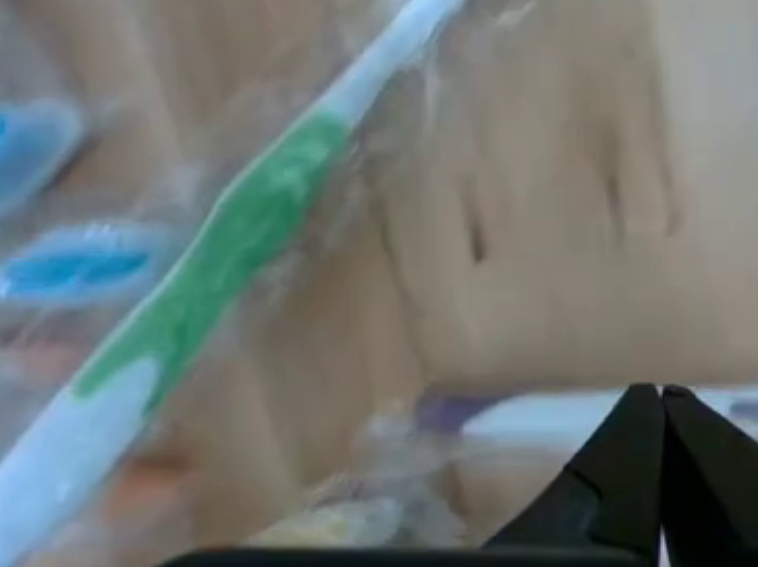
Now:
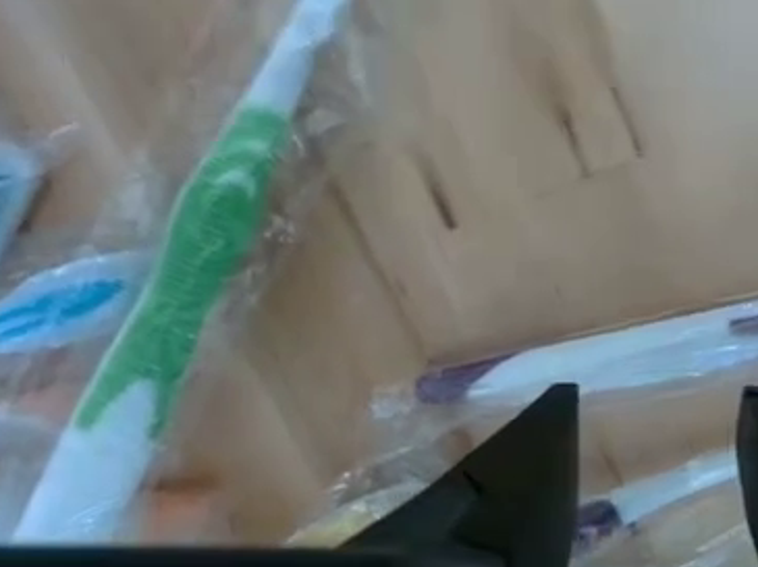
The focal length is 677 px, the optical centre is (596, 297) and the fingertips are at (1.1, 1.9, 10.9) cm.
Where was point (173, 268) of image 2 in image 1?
[209, 255]
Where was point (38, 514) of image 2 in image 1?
[11, 471]
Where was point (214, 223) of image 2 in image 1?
[259, 218]
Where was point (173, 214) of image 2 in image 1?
[219, 203]
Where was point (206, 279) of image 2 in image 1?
[237, 270]
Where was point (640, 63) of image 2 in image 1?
[696, 147]
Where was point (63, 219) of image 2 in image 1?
[99, 182]
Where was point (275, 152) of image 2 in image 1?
[331, 162]
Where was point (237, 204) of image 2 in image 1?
[285, 204]
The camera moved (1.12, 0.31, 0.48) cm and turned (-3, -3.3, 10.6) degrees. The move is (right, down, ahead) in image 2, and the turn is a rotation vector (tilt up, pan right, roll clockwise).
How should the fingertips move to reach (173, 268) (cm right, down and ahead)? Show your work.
Same point in image 1: (209, 255)
Lens distortion: small
Corrected for the turn = (209, 255) rotated by (3, 3.3, -10.6) degrees = (254, 288)
Parallax in x = 254 - 173 = 81 px
Pixels from centre = 254 - 596 = -342 px
Depth = (focal length * move right - pixels from centre * move ahead) / parallax = (677 * 1.12 - (-342) * 0.48) / 81 = (758.24 - (-164.16)) / 81 = 922.4 / 81 = 11.4 cm
Right of the camera = (x - centre x) * depth / focal length = (173 - 596) * 11.4 / 677 = -7.1 cm
Down from the camera = (y - centre y) * depth / focal length = (268 - 297) * 11.4 / 677 = -0.5 cm
Offset = (right, down, depth) - fingertips = (-7.1, -0.5, 11.4) - (1.1, 1.9, 10.9) = (-8.2, -2.4, 0.5) cm
Is that point where the fingertips would close? no
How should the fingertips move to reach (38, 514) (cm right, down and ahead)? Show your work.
Same point in image 1: (11, 471)
Lens distortion: small
Corrected for the turn = (11, 471) rotated by (3, 3.3, -10.6) degrees = (119, 522)
Parallax in x = 119 - 38 = 81 px
Pixels from centre = 119 - 596 = -477 px
Depth = (focal length * move right - pixels from centre * move ahead) / parallax = (677 * 1.12 - (-477) * 0.48) / 81 = (758.24 - (-228.96)) / 81 = 987.2 / 81 = 12.2 cm
Right of the camera ~ -10.2 cm
Down from the camera ~ 4.0 cm
Offset = (right, down, depth) - fingertips = (-10.2, 4.0, 12.2) - (1.1, 1.9, 10.9) = (-11.3, 2.1, 1.3) cm
Is that point where the fingertips would close? no
